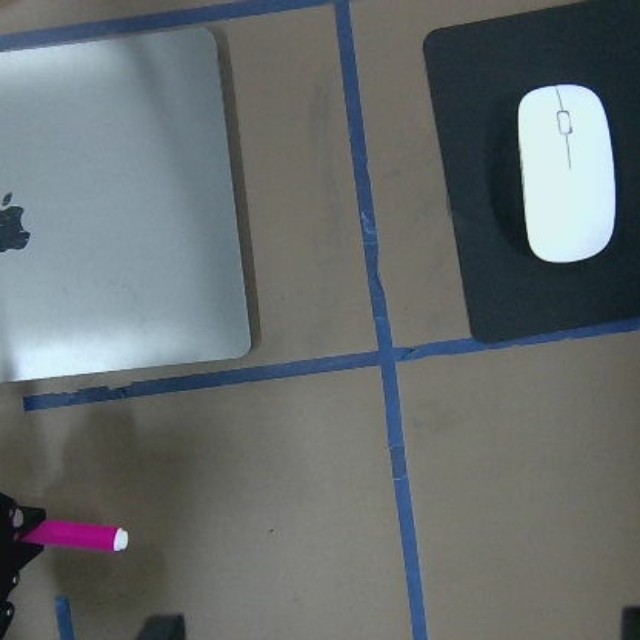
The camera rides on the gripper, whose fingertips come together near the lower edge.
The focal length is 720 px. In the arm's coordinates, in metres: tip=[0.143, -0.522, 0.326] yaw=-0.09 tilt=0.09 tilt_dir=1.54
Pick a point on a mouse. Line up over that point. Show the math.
Mouse: pixel (563, 126)
Where the gripper would land: (368, 444)
Error right in the image: about 0.126 m
Error up in the image: about 0.203 m
Image right, in the arm's axes = (cos(yaw), sin(yaw)) = (cos(-0.09), sin(-0.09)) = (0.996, -0.090)
Image up, in the arm's axes = (-sin(yaw), cos(yaw)) = (0.090, 0.996)
Move = error right * image right + error up * image up = 0.126 * (0.996, -0.090) + 0.203 * (0.090, 0.996) = (0.144, 0.191) m
Goal = tip + move = (0.143, -0.522) + (0.144, 0.191) = (0.287, -0.331) m
Distance to move = sqrt(0.144^2 + 0.191^2) = 0.239 m
Lined up to begin with (within 0.02 m)? 0.239 >= 0.02, so no
